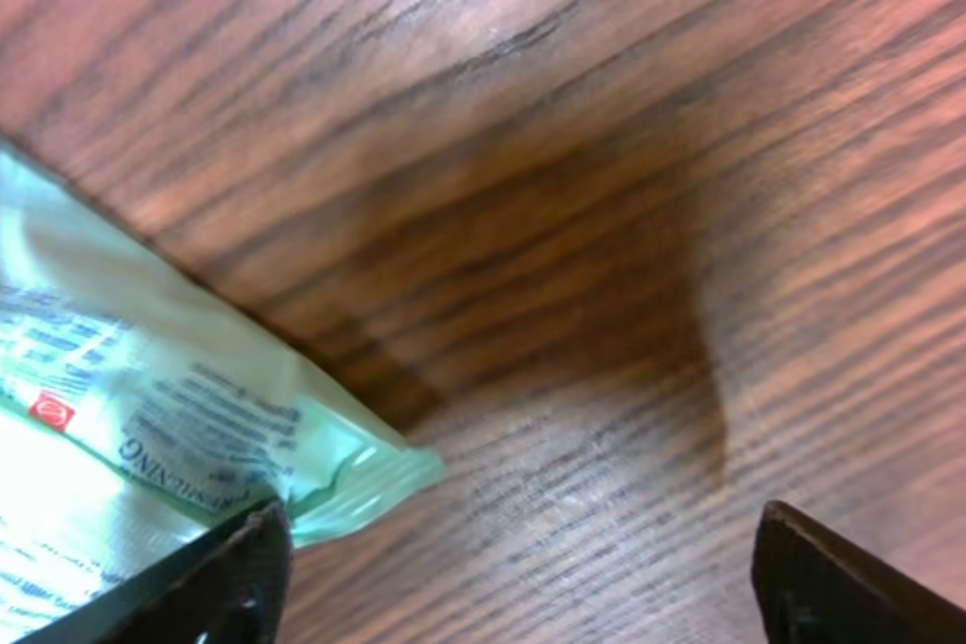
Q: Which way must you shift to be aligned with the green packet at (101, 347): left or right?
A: left
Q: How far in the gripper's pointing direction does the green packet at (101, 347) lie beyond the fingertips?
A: about 1.3 cm
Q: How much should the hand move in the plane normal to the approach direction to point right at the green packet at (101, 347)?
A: left: 7.0 cm, up: 2.7 cm
